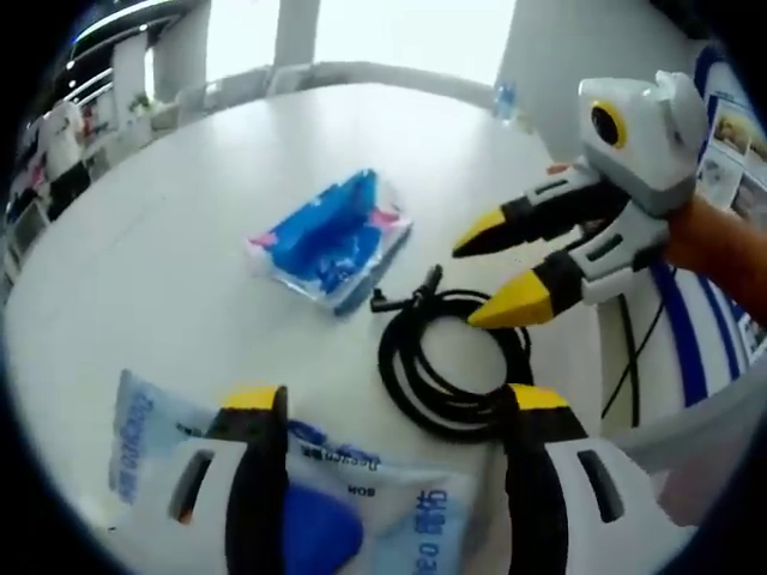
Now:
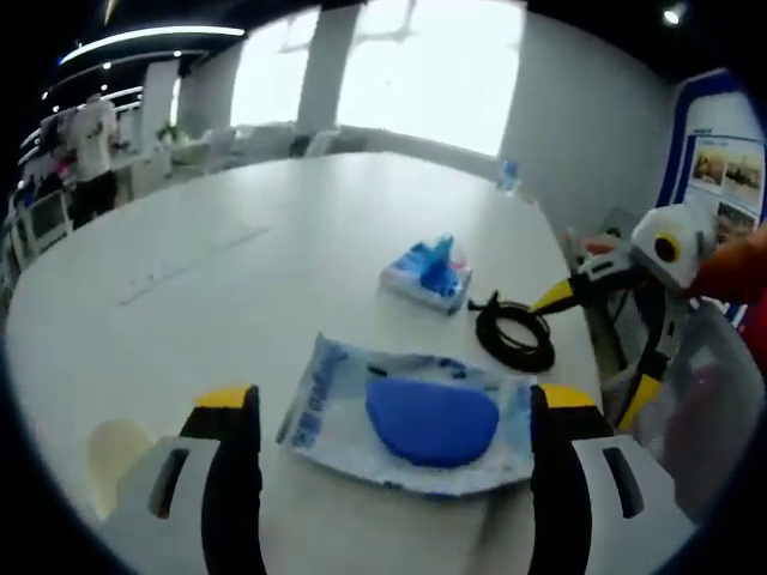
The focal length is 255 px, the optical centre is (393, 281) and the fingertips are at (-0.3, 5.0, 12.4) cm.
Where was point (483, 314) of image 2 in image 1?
[399, 319]
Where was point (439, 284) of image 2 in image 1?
[328, 259]
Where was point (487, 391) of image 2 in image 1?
[353, 494]
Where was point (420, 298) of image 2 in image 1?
[290, 288]
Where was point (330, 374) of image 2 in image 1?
[139, 427]
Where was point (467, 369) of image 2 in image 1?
[325, 446]
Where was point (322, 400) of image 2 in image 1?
[135, 458]
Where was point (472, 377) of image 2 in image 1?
[331, 465]
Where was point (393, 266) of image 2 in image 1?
[272, 232]
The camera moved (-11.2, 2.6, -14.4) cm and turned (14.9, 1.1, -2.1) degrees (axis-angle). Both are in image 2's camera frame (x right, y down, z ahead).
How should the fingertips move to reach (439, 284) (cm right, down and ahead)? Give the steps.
In image 1: (328, 259)
Lens distortion: small
Without the rotation = (328, 259) rotated by (-14.9, -1.1, 2.1) degrees = (322, 323)
Parallax in x = 322 - 439 = -117 px
Pixels from centre = 322 - 393 = -71 px
Depth = (focal length * move right - pixels from centre * move ahead) / parallax = (255 * (-11.2) - (-71) * (-14.4)) / (-117) = (-2856 - 1022.4) / (-117) = -3878.4 / (-117) = 33.1 cm
Right of the camera = (x - centre x) * depth / focal length = (439 - 393) * 33.1 / 255 = 6.0 cm
Down from the camera = (y - centre y) * depth / focal length = (284 - 281) * 33.1 / 255 = 0.4 cm
From the fingertips = (right, down, depth) - fingertips = (6.0, 0.4, 33.1) - (-0.3, 5.0, 12.4) = (6.3, -4.6, 20.7) cm
Between the fingers? no
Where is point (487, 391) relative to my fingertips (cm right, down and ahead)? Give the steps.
In image 1: (353, 494)
Lens distortion: too large to triangulate
Depth by eye ~ 20.6 cm
Right of the camera ~ 8.5 cm
Down from the camera ~ 10.0 cm
From the fingertips = (right, down, depth) - fingertips = (8.5, 10.0, 20.6) - (-0.3, 5.0, 12.4) = (8.8, 5.0, 8.2) cm
Between the fingers? no
